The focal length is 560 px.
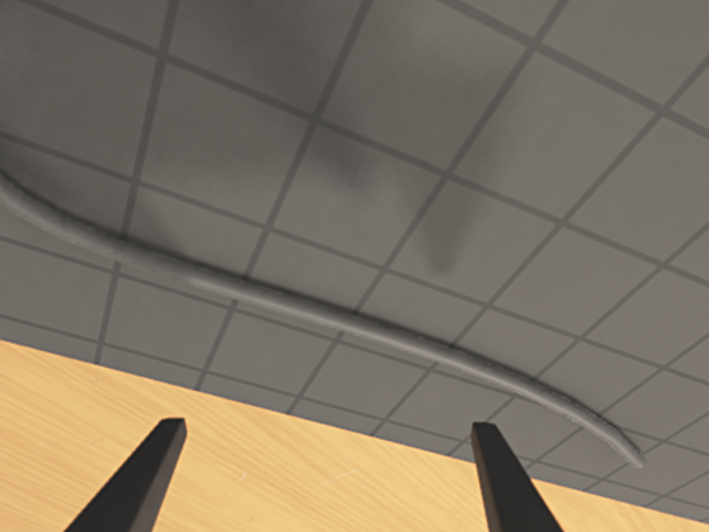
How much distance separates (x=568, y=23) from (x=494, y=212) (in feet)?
0.166

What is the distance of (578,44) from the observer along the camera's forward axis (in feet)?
0.403

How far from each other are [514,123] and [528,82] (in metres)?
0.010

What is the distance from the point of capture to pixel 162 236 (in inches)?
6.39

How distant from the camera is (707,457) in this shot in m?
0.239

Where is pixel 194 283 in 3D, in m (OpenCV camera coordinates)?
(-0.048, 0.005, 0.166)

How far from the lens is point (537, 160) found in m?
0.143

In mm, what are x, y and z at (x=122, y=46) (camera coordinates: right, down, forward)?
(-52, -49, 125)

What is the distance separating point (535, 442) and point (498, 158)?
0.143 metres

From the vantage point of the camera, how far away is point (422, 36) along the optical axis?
0.122 meters

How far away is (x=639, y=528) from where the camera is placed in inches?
11.39

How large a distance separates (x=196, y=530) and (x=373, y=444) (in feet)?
0.436

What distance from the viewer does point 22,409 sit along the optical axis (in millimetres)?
226

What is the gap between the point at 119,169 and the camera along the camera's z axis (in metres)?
0.147

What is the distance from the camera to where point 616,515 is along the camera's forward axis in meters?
0.280

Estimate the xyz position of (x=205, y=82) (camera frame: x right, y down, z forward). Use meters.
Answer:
(-0.035, -0.043, 0.131)
